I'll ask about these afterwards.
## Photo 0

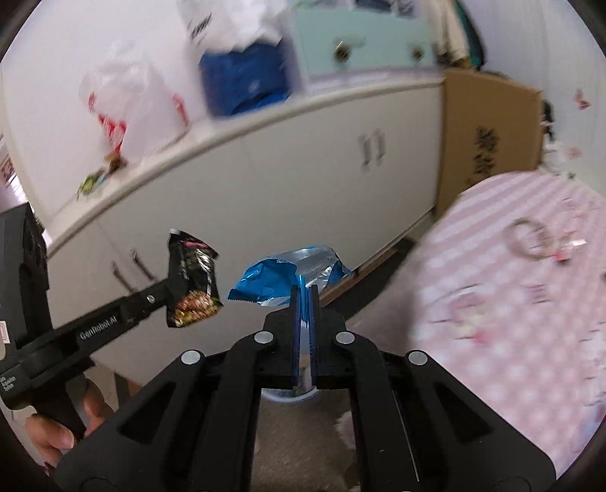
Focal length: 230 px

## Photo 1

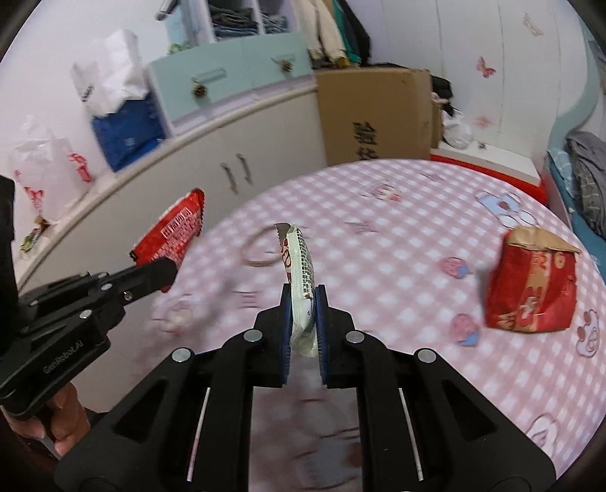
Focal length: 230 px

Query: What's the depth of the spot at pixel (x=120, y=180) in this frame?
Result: The spot at pixel (x=120, y=180) appears at a camera distance of 485 millimeters.
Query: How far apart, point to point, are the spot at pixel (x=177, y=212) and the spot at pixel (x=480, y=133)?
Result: The Euclidean distance from the spot at pixel (x=177, y=212) to the spot at pixel (x=480, y=133) measures 1627 millimeters.
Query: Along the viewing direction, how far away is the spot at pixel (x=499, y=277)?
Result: Seen from the camera, the spot at pixel (x=499, y=277) lies at a depth of 114 millimeters.
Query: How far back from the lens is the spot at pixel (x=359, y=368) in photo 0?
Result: Relative to the camera, the spot at pixel (x=359, y=368) in photo 0 sits at a depth of 62 millimeters.
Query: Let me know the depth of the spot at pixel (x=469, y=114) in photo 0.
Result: Measured from the camera, the spot at pixel (x=469, y=114) in photo 0 is 704 millimeters away.
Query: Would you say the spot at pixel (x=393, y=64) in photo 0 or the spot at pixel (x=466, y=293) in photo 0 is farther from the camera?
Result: Comparing the spot at pixel (x=466, y=293) in photo 0 and the spot at pixel (x=393, y=64) in photo 0, the more distant object is the spot at pixel (x=393, y=64) in photo 0.
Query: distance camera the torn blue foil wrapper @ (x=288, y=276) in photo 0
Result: The camera sees the torn blue foil wrapper @ (x=288, y=276) in photo 0 at a depth of 143 millimeters.
